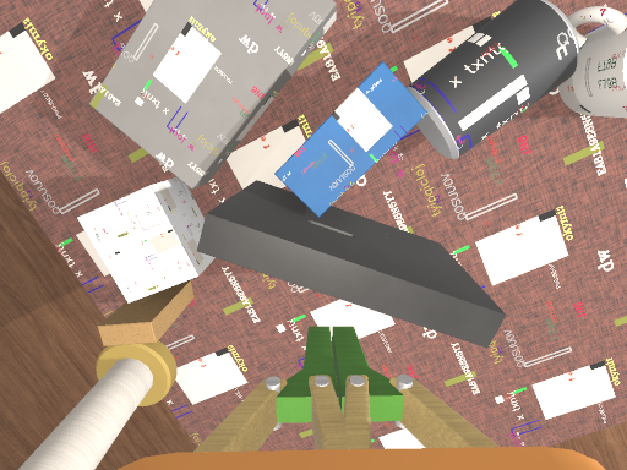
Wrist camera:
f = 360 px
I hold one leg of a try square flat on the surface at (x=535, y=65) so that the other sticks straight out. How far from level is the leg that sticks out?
About 79 degrees
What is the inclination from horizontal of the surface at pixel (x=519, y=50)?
About 14 degrees
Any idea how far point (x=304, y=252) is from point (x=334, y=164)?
About 0.083 m
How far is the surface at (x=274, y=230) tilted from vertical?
About 1 degree
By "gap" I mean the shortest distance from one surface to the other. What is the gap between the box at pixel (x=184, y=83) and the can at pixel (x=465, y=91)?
About 0.084 m
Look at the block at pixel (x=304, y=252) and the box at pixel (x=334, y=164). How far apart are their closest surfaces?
About 0.004 m
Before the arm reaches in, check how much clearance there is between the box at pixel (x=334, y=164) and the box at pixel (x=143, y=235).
About 0.105 m
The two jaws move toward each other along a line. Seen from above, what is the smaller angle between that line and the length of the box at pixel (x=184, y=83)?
About 49 degrees
